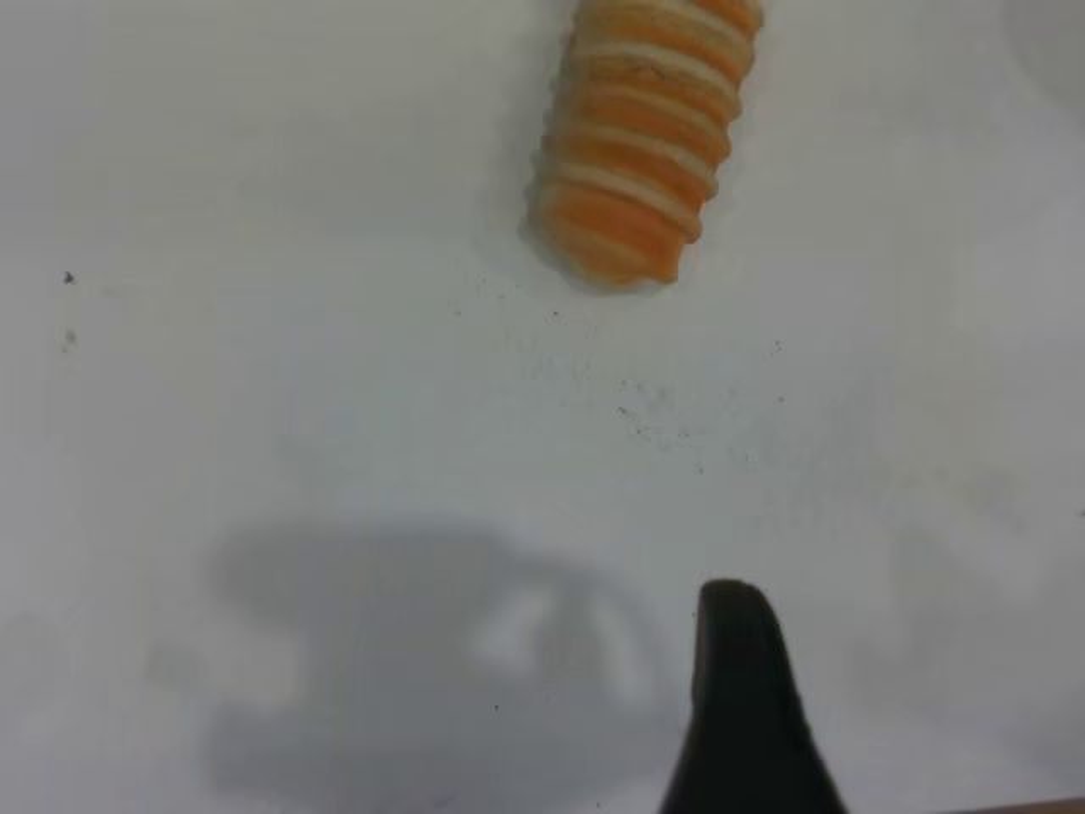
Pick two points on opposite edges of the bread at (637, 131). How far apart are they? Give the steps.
Real size: about 5.5 cm
Edges: (552, 110), (727, 155)
Size in the image = sqrt((727 - 552)^2 + (155 - 110)^2) = 181 px
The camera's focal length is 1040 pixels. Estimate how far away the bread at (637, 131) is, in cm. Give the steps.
Distance from the camera = focal length * real size / size in the image = 1040 * 5.5 / 181 = 31.6 cm
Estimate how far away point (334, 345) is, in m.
0.34
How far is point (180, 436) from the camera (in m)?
0.33
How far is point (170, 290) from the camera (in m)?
0.33
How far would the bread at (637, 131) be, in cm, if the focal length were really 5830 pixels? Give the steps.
Distance from the camera = focal length * real size / size in the image = 5830 * 5.5 / 181 = 177.2 cm
